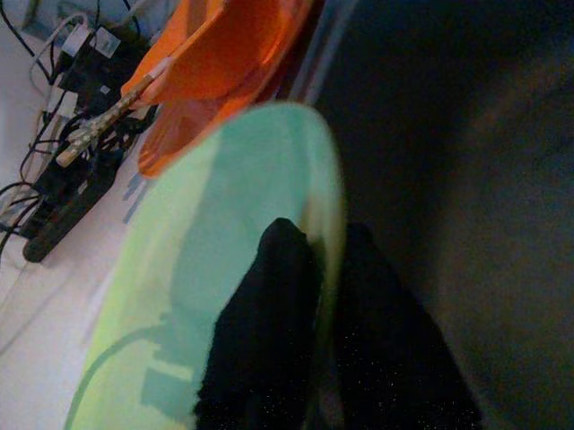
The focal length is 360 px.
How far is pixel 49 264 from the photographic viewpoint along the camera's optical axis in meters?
0.529

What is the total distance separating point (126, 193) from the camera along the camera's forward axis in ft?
1.337

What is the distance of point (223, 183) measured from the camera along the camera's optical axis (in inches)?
6.99

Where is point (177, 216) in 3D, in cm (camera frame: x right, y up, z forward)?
(-6.2, -0.2, 20.3)

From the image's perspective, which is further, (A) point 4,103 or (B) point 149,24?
(A) point 4,103

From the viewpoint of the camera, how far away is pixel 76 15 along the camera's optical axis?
0.589 m

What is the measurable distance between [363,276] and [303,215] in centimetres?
3.2

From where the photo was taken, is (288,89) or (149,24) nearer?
(288,89)

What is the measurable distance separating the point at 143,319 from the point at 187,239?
5.0 centimetres

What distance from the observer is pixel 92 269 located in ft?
1.218

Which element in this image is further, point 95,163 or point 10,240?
point 10,240

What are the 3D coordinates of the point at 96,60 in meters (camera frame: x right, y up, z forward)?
(-0.295, 0.236, 0.552)

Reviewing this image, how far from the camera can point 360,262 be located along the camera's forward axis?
0.072 metres

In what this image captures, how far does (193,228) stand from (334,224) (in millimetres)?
123

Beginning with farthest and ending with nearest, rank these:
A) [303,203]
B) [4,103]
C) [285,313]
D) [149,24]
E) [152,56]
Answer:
[4,103] → [149,24] → [152,56] → [303,203] → [285,313]

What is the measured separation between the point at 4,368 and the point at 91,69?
1.424 feet

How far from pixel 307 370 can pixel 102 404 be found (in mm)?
171

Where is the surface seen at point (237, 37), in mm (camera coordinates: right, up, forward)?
(-34, 121, 246)

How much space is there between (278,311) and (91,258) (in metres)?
0.393

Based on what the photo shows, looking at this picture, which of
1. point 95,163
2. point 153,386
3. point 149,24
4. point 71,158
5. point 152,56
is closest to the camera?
point 153,386

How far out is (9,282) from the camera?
64.6 centimetres

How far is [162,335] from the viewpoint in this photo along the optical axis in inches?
6.99

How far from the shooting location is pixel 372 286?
0.217ft
